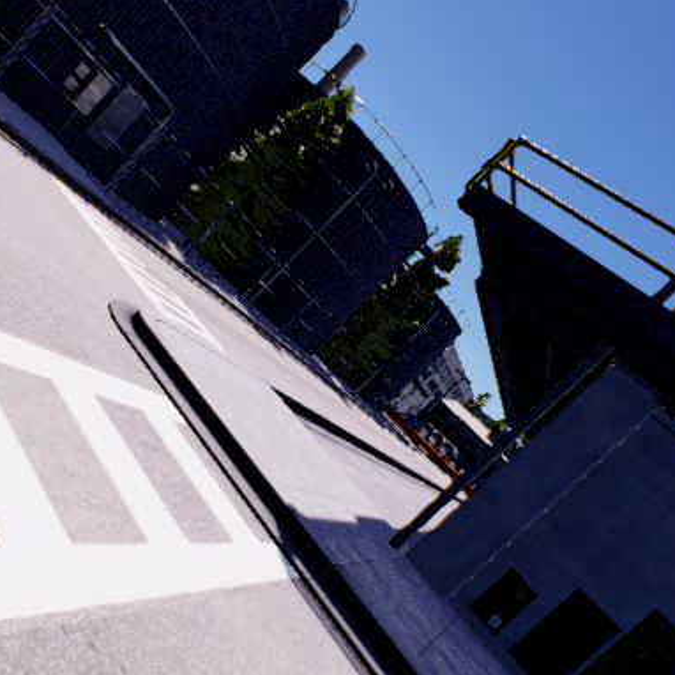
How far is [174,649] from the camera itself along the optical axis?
11.1 ft

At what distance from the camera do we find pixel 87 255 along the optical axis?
1009 cm

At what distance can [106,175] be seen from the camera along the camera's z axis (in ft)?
69.0

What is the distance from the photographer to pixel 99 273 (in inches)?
385

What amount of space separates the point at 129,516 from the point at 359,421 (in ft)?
91.3

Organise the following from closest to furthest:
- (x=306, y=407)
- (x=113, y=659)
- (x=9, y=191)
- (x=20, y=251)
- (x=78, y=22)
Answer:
(x=113, y=659) < (x=20, y=251) < (x=9, y=191) < (x=306, y=407) < (x=78, y=22)

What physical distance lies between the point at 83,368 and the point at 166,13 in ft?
58.8

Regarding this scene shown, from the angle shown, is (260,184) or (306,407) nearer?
(306,407)

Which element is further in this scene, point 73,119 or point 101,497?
point 73,119

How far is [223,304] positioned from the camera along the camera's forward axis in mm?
22253

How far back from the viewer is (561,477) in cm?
992

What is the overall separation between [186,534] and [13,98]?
18.8 m

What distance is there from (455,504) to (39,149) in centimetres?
3986

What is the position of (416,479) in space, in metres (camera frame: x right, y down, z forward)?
(4.48, 8.48, 33.79)

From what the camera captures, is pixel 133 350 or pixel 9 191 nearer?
pixel 133 350

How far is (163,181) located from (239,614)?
22.6 metres

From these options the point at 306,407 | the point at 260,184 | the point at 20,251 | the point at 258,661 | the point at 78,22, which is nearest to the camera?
the point at 258,661

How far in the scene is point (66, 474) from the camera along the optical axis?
3914 mm

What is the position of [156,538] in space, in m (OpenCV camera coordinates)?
(-1.44, 1.58, 4.25)

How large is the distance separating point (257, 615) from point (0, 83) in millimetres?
19616

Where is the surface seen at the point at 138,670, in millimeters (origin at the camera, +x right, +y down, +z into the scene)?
(-1120, 1872, 2981)

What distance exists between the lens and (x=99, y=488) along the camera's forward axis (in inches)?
163

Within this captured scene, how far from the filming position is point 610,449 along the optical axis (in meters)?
9.87
